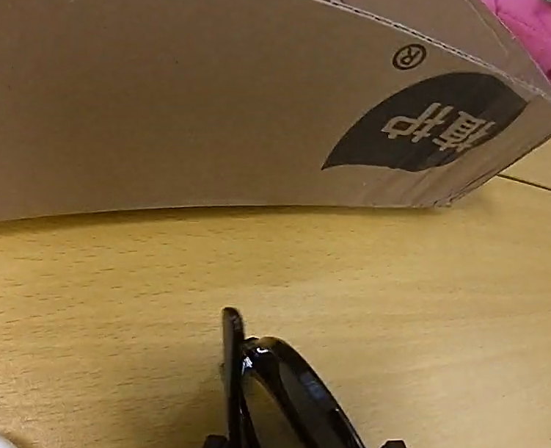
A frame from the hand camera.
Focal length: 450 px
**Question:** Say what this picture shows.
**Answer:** A brown cardboard box with a dark printed logo sits on a wooden surface, with a black gripper in the foreground.

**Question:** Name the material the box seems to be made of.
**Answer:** Brown cardboard

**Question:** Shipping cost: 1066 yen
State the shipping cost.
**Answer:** The shipping cost is 1066 yen.

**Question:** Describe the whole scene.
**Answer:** A brown cardboard box with a dark logo and light characters stands on a light wood-grain surface. Shiny black gripper fingers reach in from the bottom edge. Something bright pink shows in the top right corner, and a bit of something white is at the bottom left.

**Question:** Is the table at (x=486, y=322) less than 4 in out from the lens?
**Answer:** no

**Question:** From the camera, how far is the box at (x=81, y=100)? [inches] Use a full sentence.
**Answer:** The distance from the camera to the box at (x=81, y=100) comes out to 3.7 in.

